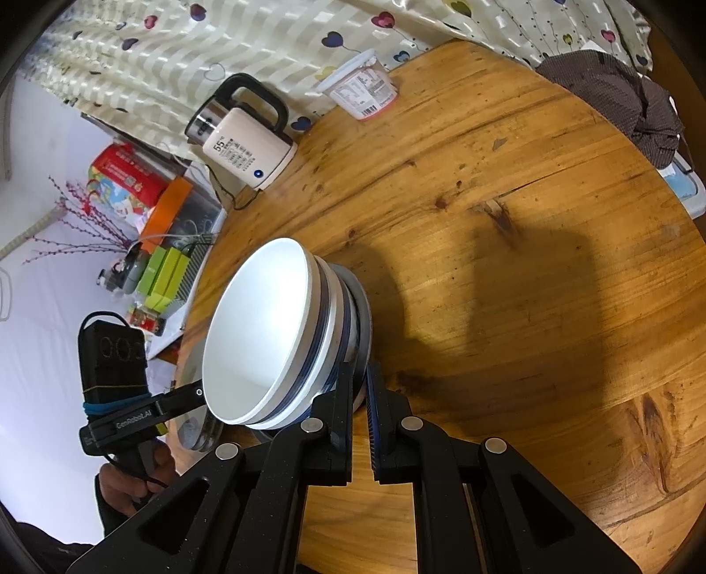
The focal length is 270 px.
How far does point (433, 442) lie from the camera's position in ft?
0.21

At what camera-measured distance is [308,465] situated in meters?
0.07

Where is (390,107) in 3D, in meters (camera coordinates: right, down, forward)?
(0.057, -0.286, 0.329)

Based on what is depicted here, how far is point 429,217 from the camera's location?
0.19m

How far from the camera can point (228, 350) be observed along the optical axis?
6.83 inches

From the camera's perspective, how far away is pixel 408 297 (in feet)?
0.58

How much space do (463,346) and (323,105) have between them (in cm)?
63.4

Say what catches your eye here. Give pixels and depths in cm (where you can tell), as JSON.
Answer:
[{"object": "white electric kettle", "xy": [247, 141], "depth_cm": 45.4}, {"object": "crumpled dark cloth", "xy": [618, 102]}]

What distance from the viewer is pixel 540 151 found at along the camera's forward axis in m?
0.14

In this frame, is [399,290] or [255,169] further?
[255,169]

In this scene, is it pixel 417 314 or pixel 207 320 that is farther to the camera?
pixel 207 320

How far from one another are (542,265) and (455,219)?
0.238ft

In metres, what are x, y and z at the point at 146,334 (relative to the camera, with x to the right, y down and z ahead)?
(-0.945, 0.157, 0.976)

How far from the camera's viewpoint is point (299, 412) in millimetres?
120

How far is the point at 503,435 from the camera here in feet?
0.34

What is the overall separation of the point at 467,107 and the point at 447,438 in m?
0.30

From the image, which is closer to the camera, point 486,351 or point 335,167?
point 486,351

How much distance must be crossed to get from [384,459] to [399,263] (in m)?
0.15
